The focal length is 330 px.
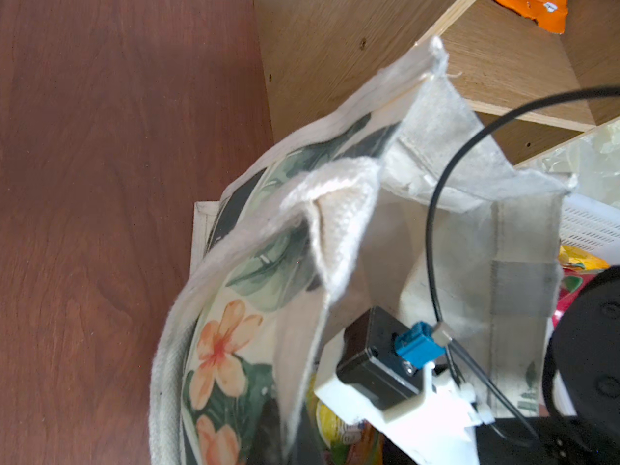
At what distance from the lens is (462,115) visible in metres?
0.158

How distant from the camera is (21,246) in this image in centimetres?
24.7

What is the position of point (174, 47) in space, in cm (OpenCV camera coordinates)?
(-15.4, -19.5, 35.8)

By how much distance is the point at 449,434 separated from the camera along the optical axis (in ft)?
0.560

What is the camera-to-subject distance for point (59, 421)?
23.3 centimetres

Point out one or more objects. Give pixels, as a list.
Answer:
- multicoloured snack packet (342, 432)

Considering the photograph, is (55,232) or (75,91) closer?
(55,232)

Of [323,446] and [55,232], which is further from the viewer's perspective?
[55,232]

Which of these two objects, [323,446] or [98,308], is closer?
[323,446]

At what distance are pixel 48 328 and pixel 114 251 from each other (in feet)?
0.235

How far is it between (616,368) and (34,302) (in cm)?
33.9

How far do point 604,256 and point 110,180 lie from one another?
763 mm

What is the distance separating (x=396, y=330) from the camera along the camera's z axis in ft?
0.567

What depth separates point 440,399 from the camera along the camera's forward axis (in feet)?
0.544

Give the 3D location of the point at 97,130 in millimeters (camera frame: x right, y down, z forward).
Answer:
(-201, -90, 297)

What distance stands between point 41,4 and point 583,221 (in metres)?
0.729

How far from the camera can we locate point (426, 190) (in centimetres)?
19.8

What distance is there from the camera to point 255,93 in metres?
0.395
